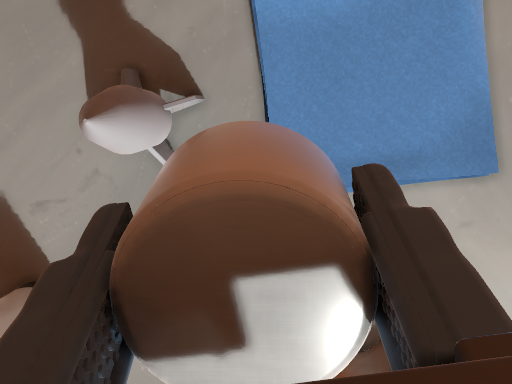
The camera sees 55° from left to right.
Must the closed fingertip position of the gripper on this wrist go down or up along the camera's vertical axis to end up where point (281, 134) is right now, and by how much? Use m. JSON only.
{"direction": "up", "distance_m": 0.026}

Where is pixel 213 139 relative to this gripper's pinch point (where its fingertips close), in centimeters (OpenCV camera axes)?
(-0.9, -2.4, -1.9)

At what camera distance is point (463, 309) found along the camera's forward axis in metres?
0.084

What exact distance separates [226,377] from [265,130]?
0.219 ft

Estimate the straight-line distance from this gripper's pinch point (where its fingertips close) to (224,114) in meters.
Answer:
0.225

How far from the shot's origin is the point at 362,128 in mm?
357

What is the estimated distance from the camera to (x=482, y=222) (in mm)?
366

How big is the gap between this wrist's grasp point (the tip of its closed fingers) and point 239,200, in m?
0.050

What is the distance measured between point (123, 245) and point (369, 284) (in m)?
0.056

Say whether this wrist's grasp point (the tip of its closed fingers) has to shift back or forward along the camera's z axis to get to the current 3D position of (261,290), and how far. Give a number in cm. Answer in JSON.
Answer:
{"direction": "back", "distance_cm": 4.2}

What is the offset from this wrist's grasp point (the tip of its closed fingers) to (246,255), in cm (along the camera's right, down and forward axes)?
(0.1, 0.4, -4.5)

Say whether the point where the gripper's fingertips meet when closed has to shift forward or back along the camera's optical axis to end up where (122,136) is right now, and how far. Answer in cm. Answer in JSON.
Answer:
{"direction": "forward", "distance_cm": 11.1}

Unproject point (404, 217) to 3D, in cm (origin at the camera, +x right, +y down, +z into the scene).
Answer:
(3.4, 0.6, 11.3)

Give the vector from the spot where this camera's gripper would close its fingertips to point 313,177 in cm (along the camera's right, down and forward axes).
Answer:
(1.7, -1.3, -3.9)

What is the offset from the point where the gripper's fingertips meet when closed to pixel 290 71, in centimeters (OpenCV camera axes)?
(2.8, -9.7, 20.1)

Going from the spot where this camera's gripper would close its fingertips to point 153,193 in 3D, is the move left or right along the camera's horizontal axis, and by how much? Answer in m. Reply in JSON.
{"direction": "left", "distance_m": 0.021}

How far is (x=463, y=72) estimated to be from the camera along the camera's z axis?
34.6 cm

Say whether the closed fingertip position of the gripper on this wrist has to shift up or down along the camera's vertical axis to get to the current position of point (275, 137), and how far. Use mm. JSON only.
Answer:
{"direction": "up", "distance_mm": 25}

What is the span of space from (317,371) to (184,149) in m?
0.069

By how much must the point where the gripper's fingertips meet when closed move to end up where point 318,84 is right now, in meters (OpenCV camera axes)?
(0.048, -0.088, 0.202)
